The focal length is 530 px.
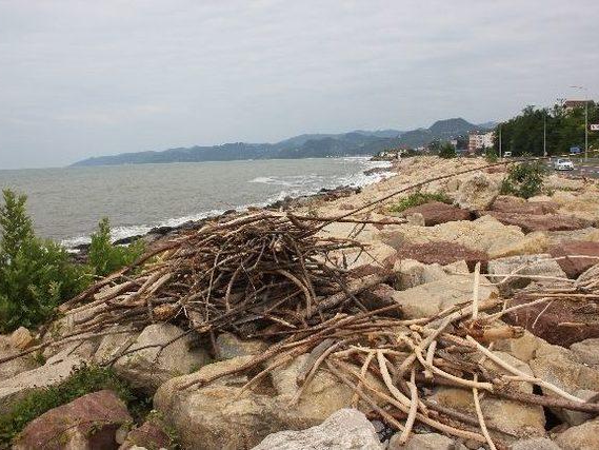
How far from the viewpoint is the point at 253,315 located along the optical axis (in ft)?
15.8

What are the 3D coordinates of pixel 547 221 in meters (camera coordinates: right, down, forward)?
(4.53, -0.06, 9.70)

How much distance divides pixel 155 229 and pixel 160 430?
2542 cm

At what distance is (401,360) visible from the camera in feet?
12.4

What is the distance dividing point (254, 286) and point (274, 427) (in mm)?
1639

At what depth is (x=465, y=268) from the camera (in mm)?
6332

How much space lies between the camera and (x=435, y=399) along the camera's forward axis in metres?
3.48

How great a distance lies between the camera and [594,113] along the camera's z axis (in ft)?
234

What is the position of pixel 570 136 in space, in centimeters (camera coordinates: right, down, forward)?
(3369, -1102, 6635)

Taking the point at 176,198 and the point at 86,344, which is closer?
the point at 86,344

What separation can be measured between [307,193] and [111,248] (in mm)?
40850

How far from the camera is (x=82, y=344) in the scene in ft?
17.2

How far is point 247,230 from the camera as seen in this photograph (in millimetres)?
4850

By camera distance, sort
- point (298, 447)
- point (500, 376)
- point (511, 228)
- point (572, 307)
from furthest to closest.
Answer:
point (511, 228) > point (572, 307) > point (500, 376) > point (298, 447)

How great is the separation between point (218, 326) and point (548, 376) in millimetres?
2644

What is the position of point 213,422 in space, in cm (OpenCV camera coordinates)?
(-58, 133, 354)

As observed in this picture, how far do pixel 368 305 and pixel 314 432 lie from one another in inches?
85.8

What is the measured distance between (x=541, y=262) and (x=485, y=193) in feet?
28.6

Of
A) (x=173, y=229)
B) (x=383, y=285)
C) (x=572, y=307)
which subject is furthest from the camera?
(x=173, y=229)

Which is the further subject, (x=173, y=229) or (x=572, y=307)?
(x=173, y=229)

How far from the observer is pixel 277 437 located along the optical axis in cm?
312

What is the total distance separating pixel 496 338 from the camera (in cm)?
387

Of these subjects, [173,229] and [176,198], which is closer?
[173,229]
